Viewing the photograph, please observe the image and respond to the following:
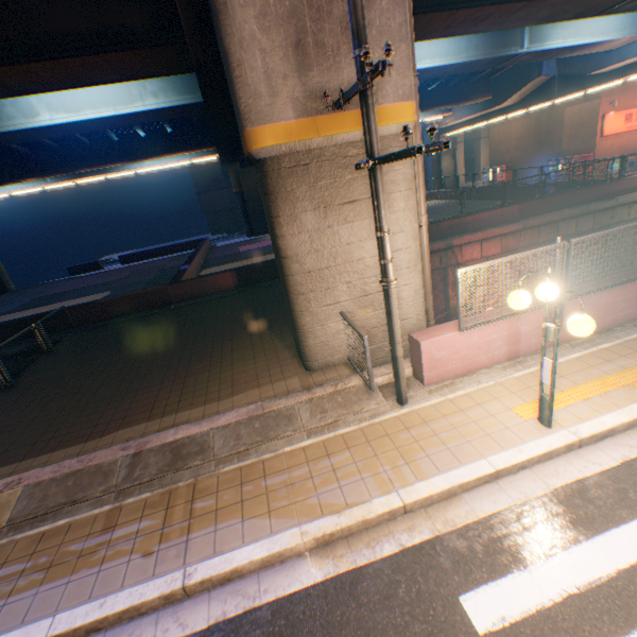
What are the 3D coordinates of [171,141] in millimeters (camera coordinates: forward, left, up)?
(23145, 10001, 12017)

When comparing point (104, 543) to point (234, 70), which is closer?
point (104, 543)

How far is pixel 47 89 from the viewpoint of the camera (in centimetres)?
954

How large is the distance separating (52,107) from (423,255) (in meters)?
14.5

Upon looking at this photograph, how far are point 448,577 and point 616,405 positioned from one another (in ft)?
12.7

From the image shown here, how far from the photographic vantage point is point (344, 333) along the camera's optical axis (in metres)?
7.50

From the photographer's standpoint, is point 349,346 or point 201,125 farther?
point 201,125

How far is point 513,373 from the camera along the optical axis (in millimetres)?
6535

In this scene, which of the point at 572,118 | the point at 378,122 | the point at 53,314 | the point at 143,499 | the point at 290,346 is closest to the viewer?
the point at 143,499

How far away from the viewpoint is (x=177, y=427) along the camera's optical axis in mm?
6539

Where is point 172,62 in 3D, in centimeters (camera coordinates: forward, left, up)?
(938, 402, 707)

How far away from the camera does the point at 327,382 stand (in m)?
7.00

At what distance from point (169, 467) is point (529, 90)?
1287 inches

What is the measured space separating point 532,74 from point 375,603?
31361mm

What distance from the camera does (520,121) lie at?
32.7 metres

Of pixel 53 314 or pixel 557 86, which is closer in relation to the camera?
pixel 53 314

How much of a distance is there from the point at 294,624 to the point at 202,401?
4.61m

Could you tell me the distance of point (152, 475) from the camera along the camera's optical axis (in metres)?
5.69

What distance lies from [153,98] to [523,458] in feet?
53.3

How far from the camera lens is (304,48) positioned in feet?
18.4

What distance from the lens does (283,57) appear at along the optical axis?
5577mm

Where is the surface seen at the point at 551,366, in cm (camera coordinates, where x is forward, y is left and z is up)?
(476, -327, -68)

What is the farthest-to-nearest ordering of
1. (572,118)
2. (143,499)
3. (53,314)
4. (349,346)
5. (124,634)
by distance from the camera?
(572,118), (53,314), (349,346), (143,499), (124,634)
